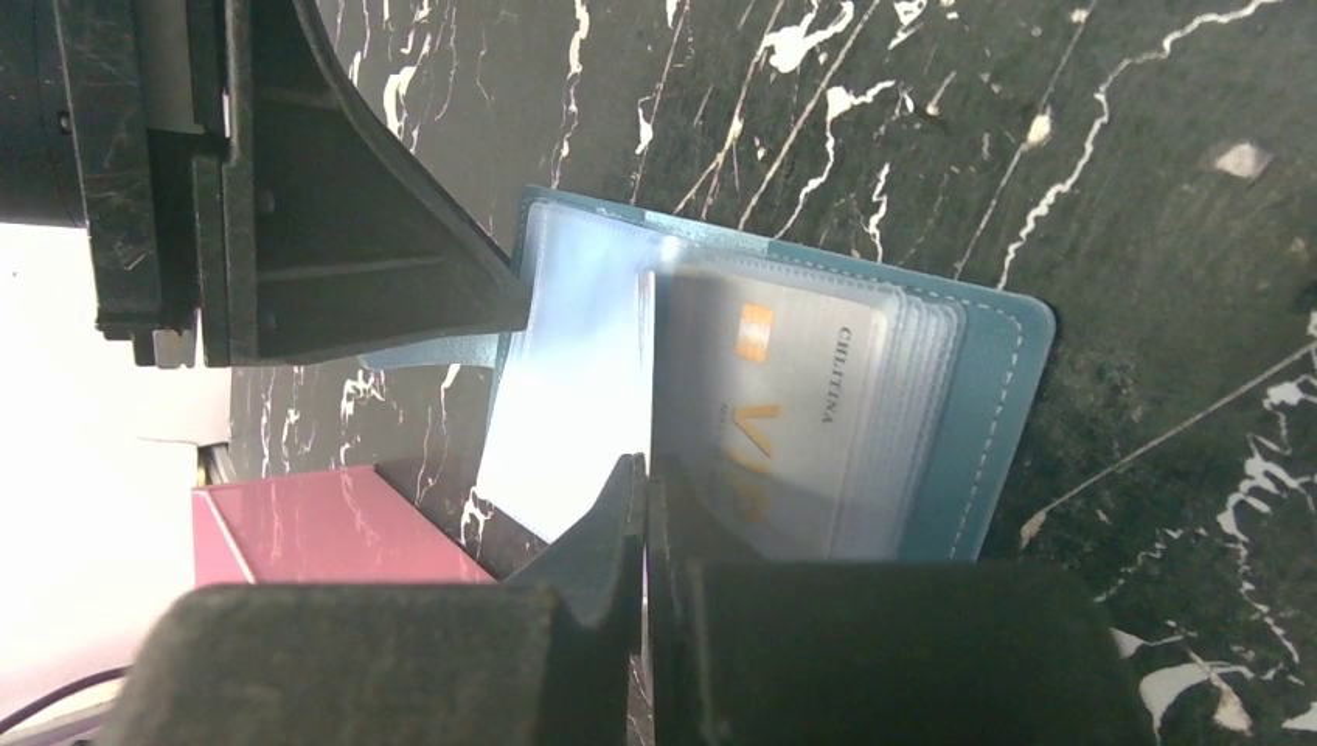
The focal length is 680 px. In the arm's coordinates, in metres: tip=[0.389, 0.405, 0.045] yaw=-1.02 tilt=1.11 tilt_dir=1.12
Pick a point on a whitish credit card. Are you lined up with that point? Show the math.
Whitish credit card: at (775, 421)
Where the gripper would land if lowered straight down: (704, 449)
Gap right in the image ~ 0.030 m
Gap up in the image ~ 0.009 m
Image right, in the arm's axes = (cos(yaw), sin(yaw)) = (cos(-1.02), sin(-1.02)) = (0.523, -0.852)
Image up, in the arm's axes = (-sin(yaw), cos(yaw)) = (0.852, 0.523)
Move = gap right * image right + gap up * image up = 0.030 * (0.523, -0.852) + 0.009 * (0.852, 0.523) = (0.023, -0.021) m
Target = tip + move = (0.389, 0.405) + (0.023, -0.021) = (0.412, 0.384) m
Distance to move = sqrt(0.023**2 + (-0.021)**2) = 0.031 m
Lined up (within 0.02 m)? 0.031 >= 0.02, so no
